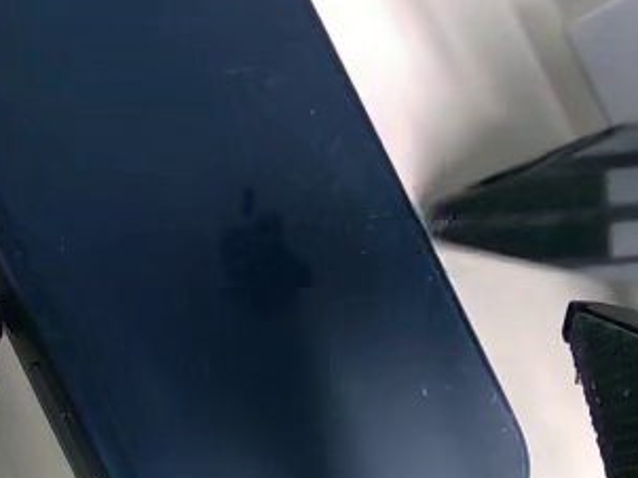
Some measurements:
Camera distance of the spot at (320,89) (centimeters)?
13.3 cm

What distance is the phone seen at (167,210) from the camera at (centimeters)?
10.5 cm

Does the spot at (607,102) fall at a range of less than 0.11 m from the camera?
no

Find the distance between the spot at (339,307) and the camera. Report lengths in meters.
0.122 m

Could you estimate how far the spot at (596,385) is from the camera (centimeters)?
10.1 cm

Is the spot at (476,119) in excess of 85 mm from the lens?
yes

